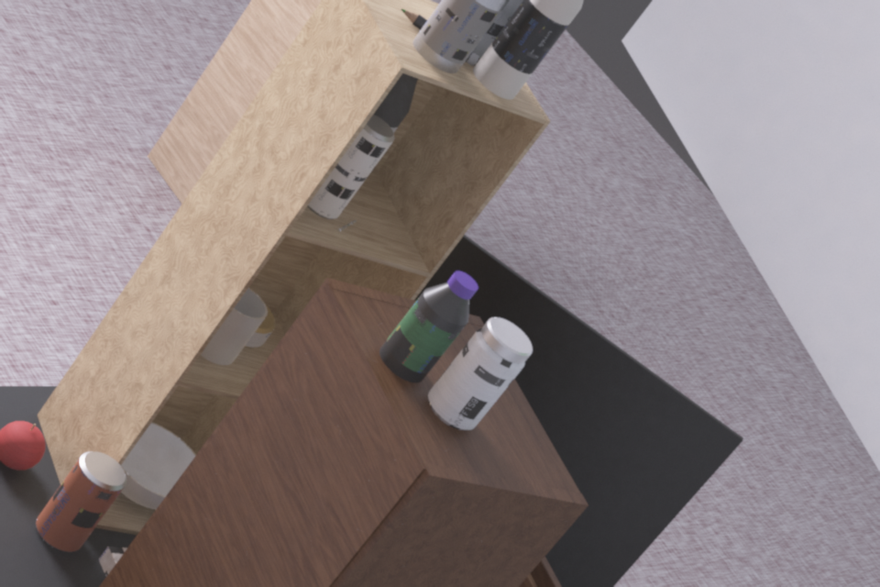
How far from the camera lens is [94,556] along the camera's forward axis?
280.6 centimetres

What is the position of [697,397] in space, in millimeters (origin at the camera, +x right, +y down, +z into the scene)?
(741, 300, 6363)

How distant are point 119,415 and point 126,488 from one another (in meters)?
0.130

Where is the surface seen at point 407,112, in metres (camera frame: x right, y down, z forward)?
(-0.040, -0.224, 2.727)

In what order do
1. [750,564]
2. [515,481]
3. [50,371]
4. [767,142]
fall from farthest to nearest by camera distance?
[767,142] > [750,564] > [50,371] > [515,481]

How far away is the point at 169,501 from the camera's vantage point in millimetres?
2566

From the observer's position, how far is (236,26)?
5335 mm

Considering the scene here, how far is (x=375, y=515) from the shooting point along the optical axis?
2282 mm

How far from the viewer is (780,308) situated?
7290 millimetres

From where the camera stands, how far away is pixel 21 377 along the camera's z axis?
176.94 inches

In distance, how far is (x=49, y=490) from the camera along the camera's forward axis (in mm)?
2854

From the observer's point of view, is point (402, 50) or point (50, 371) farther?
point (50, 371)

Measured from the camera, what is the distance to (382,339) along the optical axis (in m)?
2.397

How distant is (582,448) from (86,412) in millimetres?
669

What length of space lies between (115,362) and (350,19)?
1.866 ft

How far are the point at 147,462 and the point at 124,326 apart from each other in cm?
24.5

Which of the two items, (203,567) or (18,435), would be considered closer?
(203,567)
